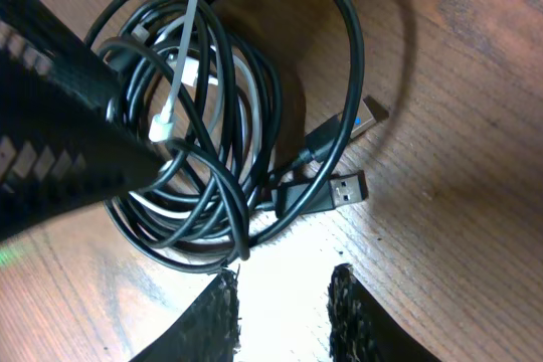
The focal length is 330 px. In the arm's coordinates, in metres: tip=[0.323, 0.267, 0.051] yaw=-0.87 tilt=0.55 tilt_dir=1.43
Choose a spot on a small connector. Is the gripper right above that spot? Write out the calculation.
Small connector: at (342, 192)
Going straight down, the gripper lands at: (327, 252)
Error right in the picture: about 0.007 m
Error up in the picture: about 0.028 m
Picture right, in the arm's axes = (cos(yaw), sin(yaw)) = (cos(-0.87), sin(-0.87)) = (0.645, -0.764)
Picture up, in the arm's axes = (-sin(yaw), cos(yaw)) = (0.764, 0.645)
Move = error right * picture right + error up * picture up = 0.007 * (0.645, -0.764) + 0.028 * (0.764, 0.645) = (0.026, 0.013) m
Target = tip + move = (0.323, 0.267) + (0.026, 0.013) = (0.349, 0.280) m
Length of the move = sqrt(0.026^2 + 0.013^2) = 0.029 m
Lined up (within 0.02 m)? 0.029 >= 0.02, so no
